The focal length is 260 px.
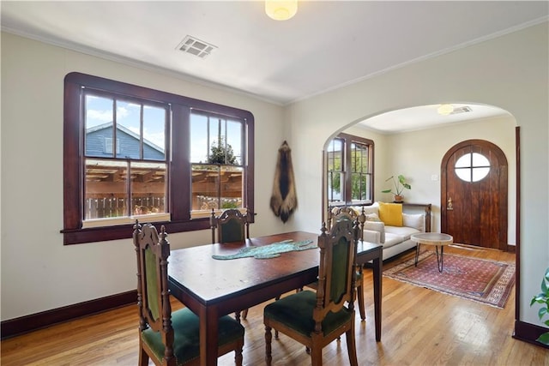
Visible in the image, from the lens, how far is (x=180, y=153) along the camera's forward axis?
3354 mm

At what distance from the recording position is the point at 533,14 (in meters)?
2.12

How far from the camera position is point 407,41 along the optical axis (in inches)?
99.7

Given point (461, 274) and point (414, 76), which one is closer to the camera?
point (414, 76)

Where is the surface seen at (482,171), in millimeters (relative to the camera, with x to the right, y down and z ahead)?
(4281, -247, 5422)

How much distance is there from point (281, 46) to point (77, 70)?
6.77 ft

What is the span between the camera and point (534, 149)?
2.22 m

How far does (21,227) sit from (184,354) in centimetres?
212

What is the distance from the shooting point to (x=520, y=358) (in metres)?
2.02

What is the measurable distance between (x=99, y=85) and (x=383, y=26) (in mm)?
2841

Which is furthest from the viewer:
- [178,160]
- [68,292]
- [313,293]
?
[178,160]

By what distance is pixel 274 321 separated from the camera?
1.83 meters

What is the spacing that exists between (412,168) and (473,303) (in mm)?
4027

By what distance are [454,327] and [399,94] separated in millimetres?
2471

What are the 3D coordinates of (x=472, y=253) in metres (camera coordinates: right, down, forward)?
(3.77, 1.34, 5.02)

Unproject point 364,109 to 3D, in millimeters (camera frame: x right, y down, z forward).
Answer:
(1169, -962, 3436)

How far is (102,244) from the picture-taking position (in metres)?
2.81

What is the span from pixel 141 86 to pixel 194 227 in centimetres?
183

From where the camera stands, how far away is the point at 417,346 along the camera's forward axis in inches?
85.8

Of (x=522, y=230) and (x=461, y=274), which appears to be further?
(x=461, y=274)

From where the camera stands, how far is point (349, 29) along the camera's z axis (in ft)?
7.64

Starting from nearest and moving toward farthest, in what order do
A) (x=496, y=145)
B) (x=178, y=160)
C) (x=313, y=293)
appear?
(x=313, y=293) < (x=178, y=160) < (x=496, y=145)

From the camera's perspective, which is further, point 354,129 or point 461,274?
point 354,129
